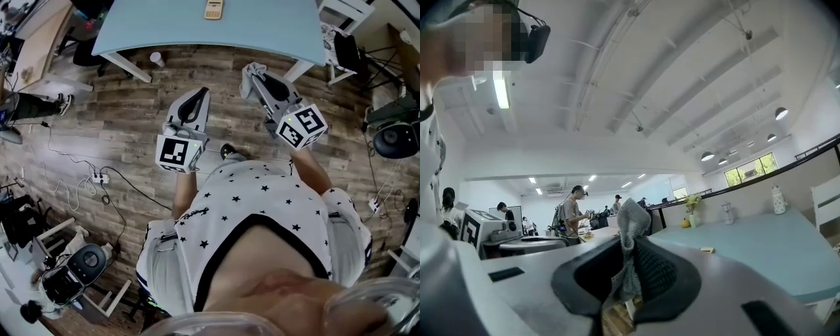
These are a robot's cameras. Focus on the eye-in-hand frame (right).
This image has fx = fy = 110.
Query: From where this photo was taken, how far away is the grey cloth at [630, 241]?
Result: Approx. 0.09 m.
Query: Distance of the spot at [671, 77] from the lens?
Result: Approx. 2.38 m.
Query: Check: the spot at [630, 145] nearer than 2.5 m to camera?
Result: No.
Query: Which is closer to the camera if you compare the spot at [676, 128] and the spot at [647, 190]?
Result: The spot at [676, 128].
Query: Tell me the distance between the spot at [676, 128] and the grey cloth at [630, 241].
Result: Approx. 4.92 m.
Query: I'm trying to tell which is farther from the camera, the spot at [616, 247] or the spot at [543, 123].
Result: The spot at [543, 123].
